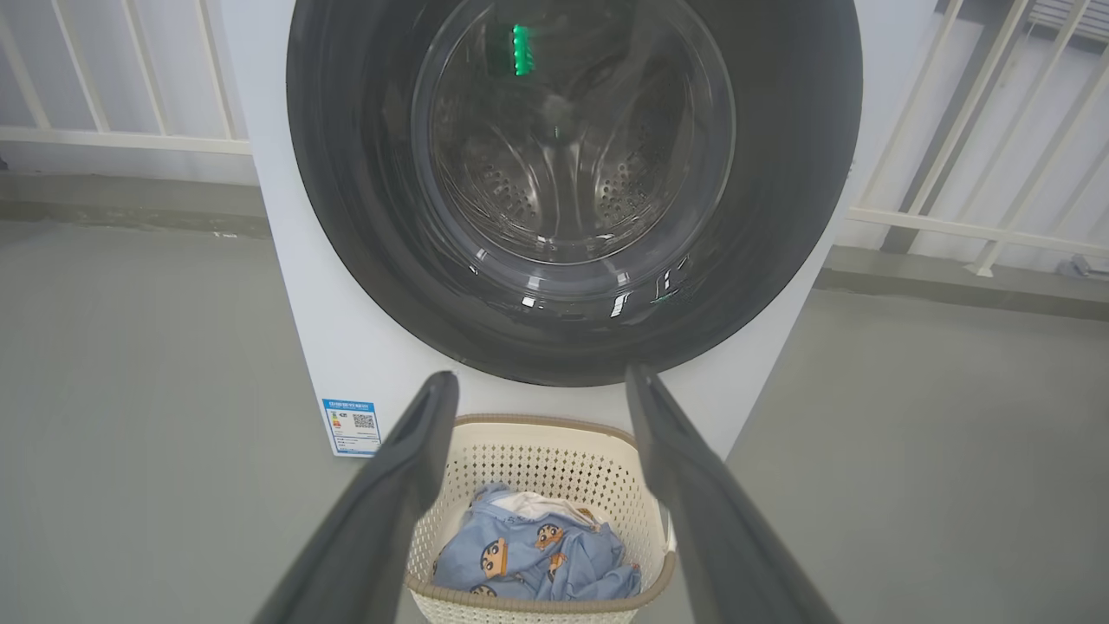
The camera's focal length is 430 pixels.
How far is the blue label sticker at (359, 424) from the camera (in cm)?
57.0
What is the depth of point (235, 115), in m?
0.930
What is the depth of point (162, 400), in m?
0.633
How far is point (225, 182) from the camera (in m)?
1.075
